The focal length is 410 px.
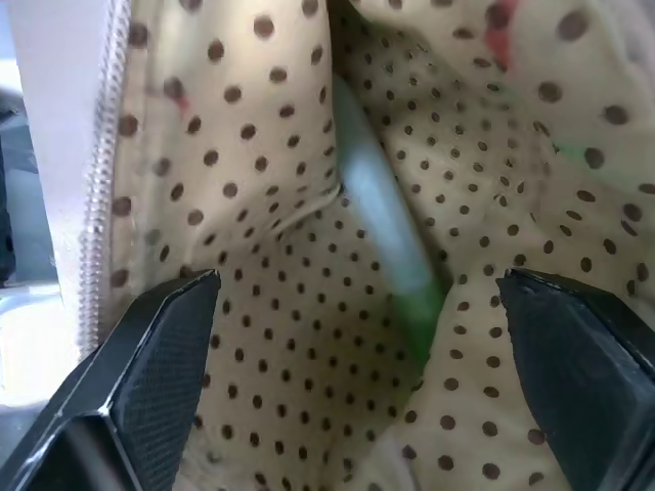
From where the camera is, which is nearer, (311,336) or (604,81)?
(604,81)

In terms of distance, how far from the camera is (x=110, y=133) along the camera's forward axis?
67mm

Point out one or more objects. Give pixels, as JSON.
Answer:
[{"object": "slim lime green marker stick", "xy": [388, 240]}]

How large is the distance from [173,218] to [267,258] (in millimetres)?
66

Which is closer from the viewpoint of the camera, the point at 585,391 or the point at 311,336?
the point at 585,391

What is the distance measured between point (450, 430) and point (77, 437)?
9.0 centimetres

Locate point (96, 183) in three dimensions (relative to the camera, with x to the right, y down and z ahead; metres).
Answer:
(-0.038, -0.011, 0.068)

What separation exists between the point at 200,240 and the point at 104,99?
4.0 centimetres

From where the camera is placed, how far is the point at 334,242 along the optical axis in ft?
0.537

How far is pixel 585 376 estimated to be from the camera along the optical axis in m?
0.069

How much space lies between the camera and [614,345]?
0.211 feet

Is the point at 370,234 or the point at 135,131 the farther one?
the point at 370,234

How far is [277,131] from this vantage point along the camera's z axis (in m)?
0.102

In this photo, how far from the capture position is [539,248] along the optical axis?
0.384ft

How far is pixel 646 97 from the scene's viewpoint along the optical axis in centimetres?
6.0

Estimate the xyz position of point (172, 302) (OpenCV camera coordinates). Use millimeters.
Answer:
(-28, 11, 75)

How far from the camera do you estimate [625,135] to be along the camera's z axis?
7.4cm

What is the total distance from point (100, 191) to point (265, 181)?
0.049 meters
